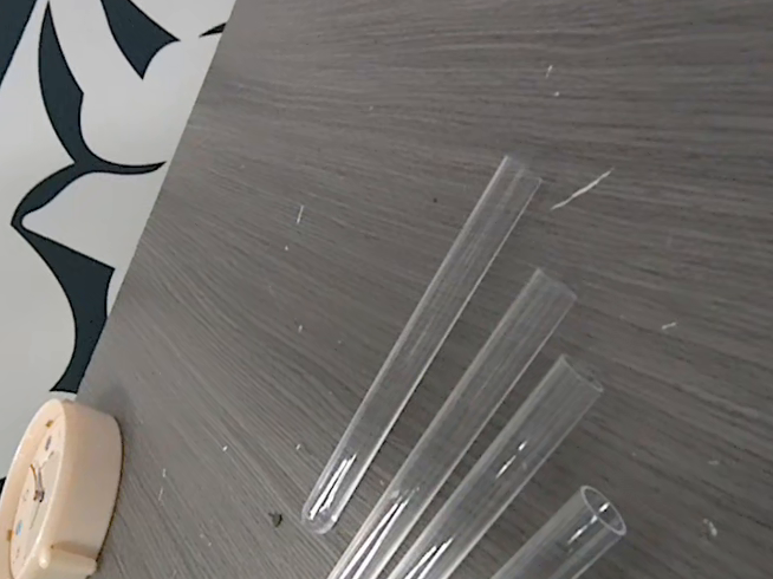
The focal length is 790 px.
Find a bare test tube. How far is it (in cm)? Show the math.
Location: (513, 186)
Opposite edges: (307, 526), (524, 165)
Span in the image = sqrt((524 - 307)**2 + (526 - 165)**2) = 421 px
Physical span ~ 16.0 cm
Depth = focal length * physical span / span in the image = 790 * 16.0 / 421 = 30.0 cm
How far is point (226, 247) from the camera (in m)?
0.495
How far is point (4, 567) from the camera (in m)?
0.537
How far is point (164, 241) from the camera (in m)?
0.596
